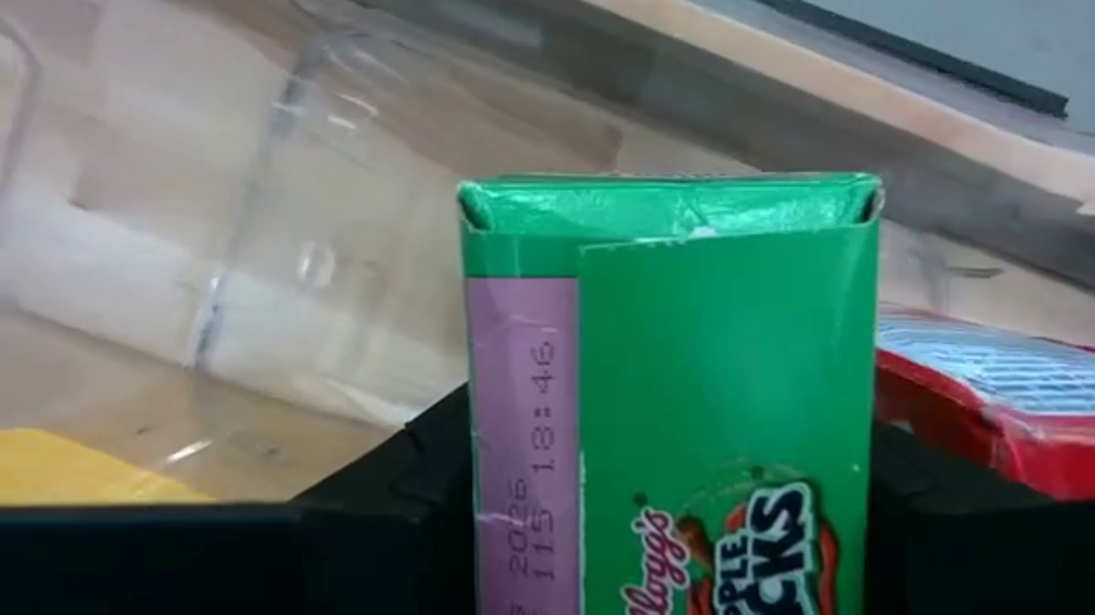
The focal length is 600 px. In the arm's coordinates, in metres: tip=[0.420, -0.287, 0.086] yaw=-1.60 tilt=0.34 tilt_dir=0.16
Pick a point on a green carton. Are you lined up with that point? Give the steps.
Green carton: pixel (669, 396)
Going straight down, the gripper lands at: (638, 387)
Offset right in the picture ≈ 0.002 m
Offset up in the picture ≈ 0.009 m
Picture right, in the arm's axes = (cos(yaw), sin(yaw)) = (cos(-1.60), sin(-1.60)) = (-0.029, -1.000)
Picture up, in the arm's axes = (-sin(yaw), cos(yaw)) = (1.000, -0.029)
Move = offset right * picture right + offset up * picture up = 0.002 * (-0.029, -1.000) + 0.009 * (1.000, -0.029) = (0.009, -0.002) m
Goal = tip + move = (0.420, -0.287) + (0.009, -0.002) = (0.429, -0.289) m
Length of the move = sqrt(0.009^2 + (-0.002)^2) = 0.009 m
Lined up (within 0.02 m)? 0.009 < 0.02, so yes
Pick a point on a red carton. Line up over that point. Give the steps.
Red carton: pixel (1026, 405)
Going straight down, the gripper lands at: (638, 387)
Offset right in the picture ≈ 0.051 m
Offset up in the picture ≈ 0.003 m
Picture right, in the arm's axes = (cos(yaw), sin(yaw)) = (cos(-1.60), sin(-1.60)) = (-0.029, -1.000)
Picture up, in the arm's axes = (-sin(yaw), cos(yaw)) = (1.000, -0.029)
Move = offset right * picture right + offset up * picture up = 0.051 * (-0.029, -1.000) + 0.003 * (1.000, -0.029) = (0.002, -0.051) m
Goal = tip + move = (0.420, -0.287) + (0.002, -0.051) = (0.422, -0.338) m
Length of the move = sqrt(0.002^2 + (-0.051)^2) = 0.051 m
Lined up to begin with (within 0.02 m)? 0.051 >= 0.02, so no
